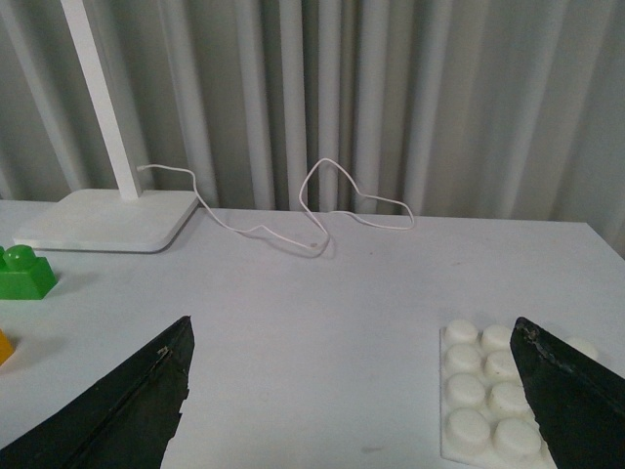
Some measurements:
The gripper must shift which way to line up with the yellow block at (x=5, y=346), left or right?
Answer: I'm going with left.
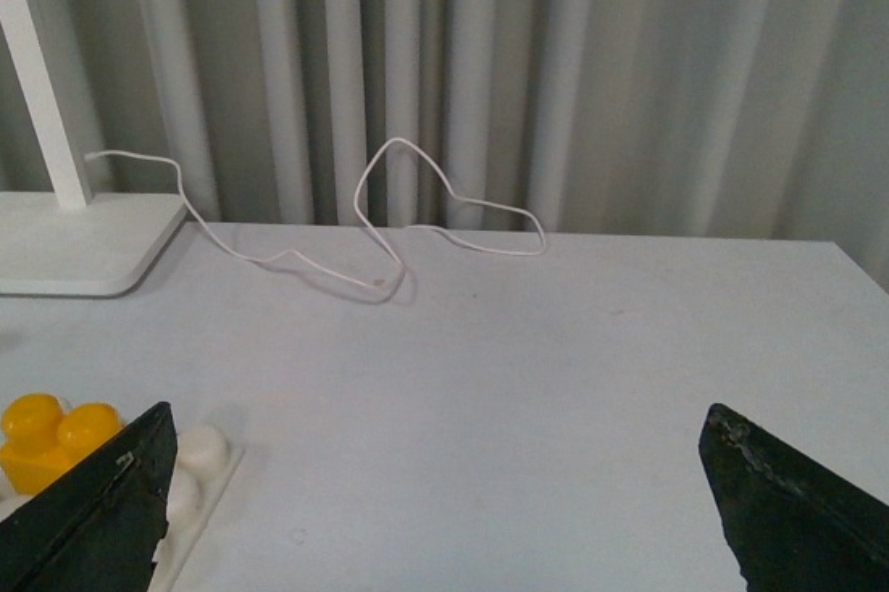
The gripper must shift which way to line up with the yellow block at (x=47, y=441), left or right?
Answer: I'm going with left.
